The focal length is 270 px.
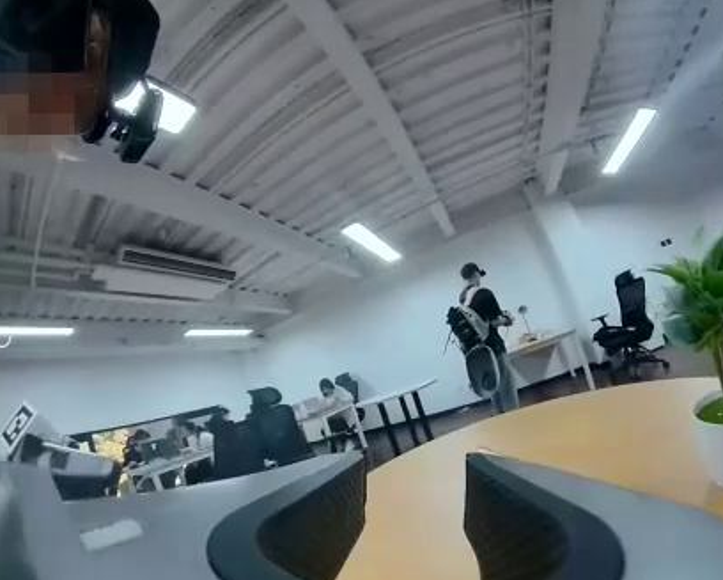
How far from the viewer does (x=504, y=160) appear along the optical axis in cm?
312.6

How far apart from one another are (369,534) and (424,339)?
4066 mm

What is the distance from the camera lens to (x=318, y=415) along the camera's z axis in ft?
11.497

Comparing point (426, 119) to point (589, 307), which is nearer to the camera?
point (426, 119)

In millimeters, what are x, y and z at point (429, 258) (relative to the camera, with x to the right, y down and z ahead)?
(1142, -560, 4461)

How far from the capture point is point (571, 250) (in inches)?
125.57

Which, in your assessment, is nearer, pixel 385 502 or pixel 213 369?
pixel 385 502

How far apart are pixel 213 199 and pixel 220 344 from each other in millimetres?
3685

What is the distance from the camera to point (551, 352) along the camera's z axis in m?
3.235

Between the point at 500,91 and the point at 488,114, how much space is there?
0.966 feet

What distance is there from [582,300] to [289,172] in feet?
13.279

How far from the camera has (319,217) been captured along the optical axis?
3.536 metres

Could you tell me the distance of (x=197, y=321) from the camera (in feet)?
17.219

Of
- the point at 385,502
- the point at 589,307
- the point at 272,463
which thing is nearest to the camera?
the point at 385,502

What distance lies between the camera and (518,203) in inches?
151.23

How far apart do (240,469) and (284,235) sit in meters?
2.614

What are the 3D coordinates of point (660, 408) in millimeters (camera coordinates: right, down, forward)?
(616, 234, 310)

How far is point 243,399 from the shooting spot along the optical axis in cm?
589.0

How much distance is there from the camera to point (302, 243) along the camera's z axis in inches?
145.41

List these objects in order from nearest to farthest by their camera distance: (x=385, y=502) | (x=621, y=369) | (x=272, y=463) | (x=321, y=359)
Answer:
1. (x=385, y=502)
2. (x=272, y=463)
3. (x=621, y=369)
4. (x=321, y=359)

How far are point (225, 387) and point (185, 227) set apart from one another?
428.2 cm

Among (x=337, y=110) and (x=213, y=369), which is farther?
(x=213, y=369)

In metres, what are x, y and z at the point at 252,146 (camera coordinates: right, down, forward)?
(-0.973, -1.250, 2.238)
